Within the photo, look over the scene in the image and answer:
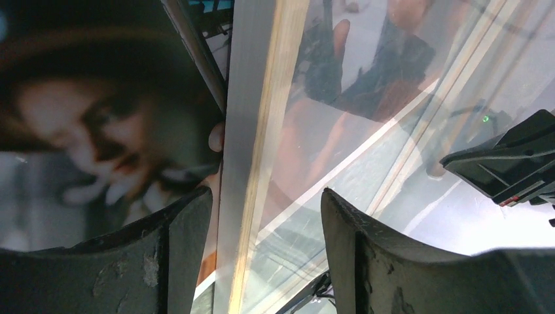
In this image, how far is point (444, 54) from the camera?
0.275 metres

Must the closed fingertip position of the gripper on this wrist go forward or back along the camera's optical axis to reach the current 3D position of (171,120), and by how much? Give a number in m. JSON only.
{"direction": "back", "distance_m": 0.038}

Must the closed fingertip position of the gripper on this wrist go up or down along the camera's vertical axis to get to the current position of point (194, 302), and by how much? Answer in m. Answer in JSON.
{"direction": "down", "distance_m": 0.102}

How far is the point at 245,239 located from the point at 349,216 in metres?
0.103

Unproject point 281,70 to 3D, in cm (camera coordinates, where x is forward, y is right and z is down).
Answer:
(12.7, 0.2, -3.9)

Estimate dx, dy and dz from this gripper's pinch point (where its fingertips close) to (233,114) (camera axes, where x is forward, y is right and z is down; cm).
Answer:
(-2.4, -1.3, -3.7)

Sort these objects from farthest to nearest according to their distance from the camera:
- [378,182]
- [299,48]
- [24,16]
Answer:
[378,182] → [299,48] → [24,16]

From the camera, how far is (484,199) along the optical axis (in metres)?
0.747

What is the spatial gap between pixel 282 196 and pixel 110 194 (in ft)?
0.424

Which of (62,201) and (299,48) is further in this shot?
(299,48)

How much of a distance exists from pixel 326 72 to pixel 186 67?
87 mm

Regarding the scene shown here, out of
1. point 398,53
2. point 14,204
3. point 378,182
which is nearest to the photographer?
point 14,204

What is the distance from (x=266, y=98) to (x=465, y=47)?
0.962ft

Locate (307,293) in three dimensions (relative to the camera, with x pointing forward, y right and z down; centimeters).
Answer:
(60.1, 6.6, 28.8)

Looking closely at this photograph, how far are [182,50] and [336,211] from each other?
8.1 cm

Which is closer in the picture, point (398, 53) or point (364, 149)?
point (398, 53)

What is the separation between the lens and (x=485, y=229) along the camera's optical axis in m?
0.749

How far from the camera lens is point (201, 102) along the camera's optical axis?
115 mm

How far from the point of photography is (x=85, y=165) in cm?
9.8

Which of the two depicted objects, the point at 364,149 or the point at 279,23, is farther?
the point at 364,149

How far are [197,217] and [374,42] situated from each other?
0.147 m

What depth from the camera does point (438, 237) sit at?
820 millimetres

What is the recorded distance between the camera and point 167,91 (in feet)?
0.337

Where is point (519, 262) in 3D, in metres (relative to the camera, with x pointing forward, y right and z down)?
(0.033, 0.029, 0.012)

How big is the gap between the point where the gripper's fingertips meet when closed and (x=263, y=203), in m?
0.052

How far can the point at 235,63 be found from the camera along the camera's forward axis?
112 mm

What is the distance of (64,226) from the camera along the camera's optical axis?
10.6 centimetres
